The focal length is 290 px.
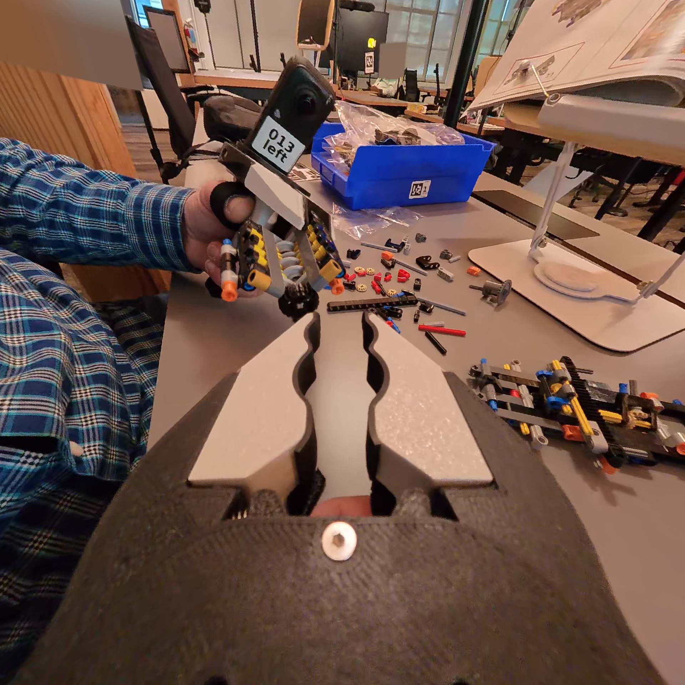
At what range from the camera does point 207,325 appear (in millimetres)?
284

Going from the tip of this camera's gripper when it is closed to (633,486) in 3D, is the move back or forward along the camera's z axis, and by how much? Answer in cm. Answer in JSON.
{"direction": "forward", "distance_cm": 4.0}

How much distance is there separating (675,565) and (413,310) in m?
0.251

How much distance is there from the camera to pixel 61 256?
11.48 inches

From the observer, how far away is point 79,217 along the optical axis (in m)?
0.269

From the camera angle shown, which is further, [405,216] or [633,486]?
[405,216]

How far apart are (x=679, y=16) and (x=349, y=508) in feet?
1.488

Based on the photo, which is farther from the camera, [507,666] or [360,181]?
[360,181]

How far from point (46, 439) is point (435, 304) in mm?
325

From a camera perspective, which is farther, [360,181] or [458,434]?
[360,181]

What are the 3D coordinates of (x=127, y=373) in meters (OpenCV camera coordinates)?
(-0.188, 0.027, 0.251)

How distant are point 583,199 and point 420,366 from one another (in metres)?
4.177

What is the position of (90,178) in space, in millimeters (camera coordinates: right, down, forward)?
(-246, -160, 280)

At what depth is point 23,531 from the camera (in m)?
0.151

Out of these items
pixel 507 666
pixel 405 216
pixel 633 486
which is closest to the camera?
pixel 507 666

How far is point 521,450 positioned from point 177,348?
27.1cm

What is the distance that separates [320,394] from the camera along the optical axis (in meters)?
0.232

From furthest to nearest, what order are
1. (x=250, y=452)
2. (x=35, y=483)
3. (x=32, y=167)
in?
(x=32, y=167) → (x=35, y=483) → (x=250, y=452)

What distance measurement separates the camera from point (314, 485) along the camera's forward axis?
0.180 metres

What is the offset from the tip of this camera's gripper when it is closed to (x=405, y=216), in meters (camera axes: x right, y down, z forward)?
(0.108, -0.201, 0.342)

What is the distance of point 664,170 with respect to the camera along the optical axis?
2.208 m

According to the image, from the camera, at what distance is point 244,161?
0.192 meters

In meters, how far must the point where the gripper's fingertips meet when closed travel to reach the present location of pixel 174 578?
0.122

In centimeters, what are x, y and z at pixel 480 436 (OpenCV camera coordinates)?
(3.5, 2.4, 7.3)

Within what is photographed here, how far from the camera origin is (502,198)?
0.630 m

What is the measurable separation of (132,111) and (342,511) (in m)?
6.345

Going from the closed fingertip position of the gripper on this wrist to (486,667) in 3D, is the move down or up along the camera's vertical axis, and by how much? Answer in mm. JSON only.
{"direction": "down", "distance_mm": 57}
